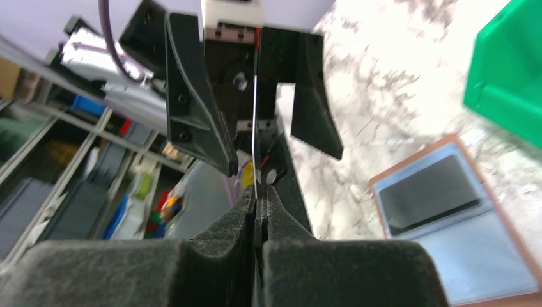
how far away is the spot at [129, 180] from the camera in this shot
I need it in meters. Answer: Close to 2.413m.
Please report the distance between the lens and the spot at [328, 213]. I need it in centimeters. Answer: 37.1cm from the camera.
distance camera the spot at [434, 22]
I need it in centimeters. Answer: I'd say 36.4cm.
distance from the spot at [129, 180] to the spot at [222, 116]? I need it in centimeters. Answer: About 255.2cm apart.
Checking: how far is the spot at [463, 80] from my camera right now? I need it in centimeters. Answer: Roughly 29.5cm from the viewpoint.
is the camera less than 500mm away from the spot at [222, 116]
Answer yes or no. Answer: yes
